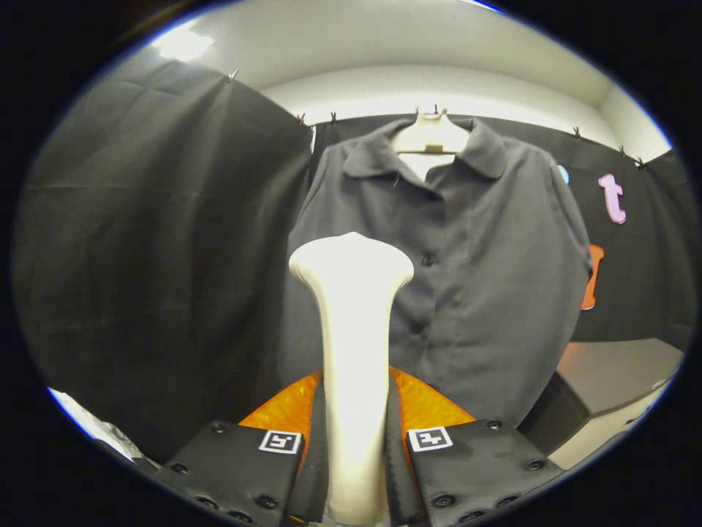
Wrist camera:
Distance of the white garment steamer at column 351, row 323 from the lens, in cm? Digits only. 12.2
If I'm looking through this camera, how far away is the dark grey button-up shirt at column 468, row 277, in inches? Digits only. 10.9
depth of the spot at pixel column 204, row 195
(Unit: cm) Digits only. 65.7
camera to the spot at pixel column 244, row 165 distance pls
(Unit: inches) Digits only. 32.2
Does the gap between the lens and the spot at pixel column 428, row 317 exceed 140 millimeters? Yes
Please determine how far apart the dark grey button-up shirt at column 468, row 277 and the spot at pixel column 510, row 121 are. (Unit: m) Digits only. 1.286
